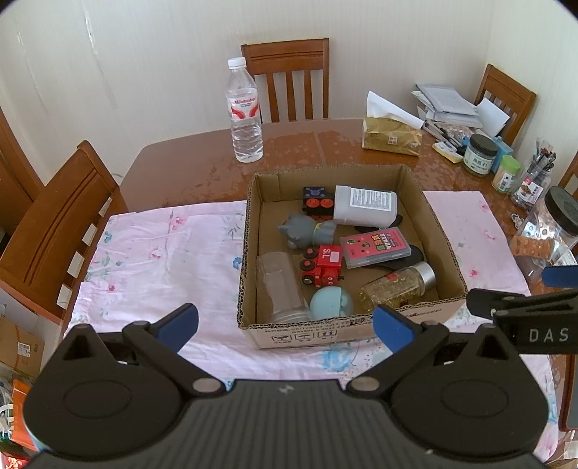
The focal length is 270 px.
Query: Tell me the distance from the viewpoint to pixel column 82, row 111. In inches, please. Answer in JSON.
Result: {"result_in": 41.1}
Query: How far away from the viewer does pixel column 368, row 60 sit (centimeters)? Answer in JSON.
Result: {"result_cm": 102.0}
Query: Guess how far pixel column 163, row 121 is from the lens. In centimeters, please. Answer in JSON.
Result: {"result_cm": 120.3}
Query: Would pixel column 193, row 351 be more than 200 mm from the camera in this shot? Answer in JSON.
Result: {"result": true}
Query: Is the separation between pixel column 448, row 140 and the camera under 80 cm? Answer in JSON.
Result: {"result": true}
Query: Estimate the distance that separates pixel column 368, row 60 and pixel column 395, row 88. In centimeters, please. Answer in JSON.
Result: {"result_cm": 21.8}
